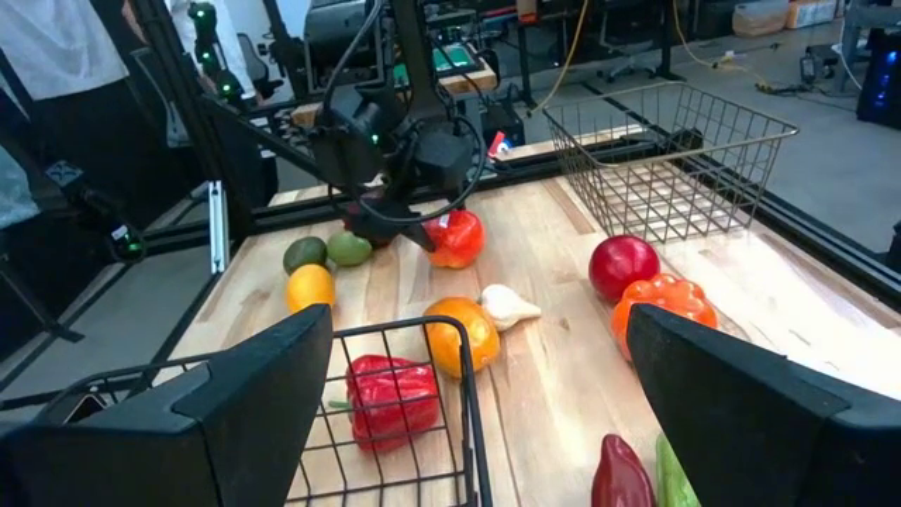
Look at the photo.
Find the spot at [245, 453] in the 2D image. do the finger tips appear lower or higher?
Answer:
higher
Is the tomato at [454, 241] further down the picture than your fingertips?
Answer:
no
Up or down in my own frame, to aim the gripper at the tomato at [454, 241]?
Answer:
down
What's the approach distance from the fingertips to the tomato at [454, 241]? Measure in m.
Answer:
roughly 0.422 m
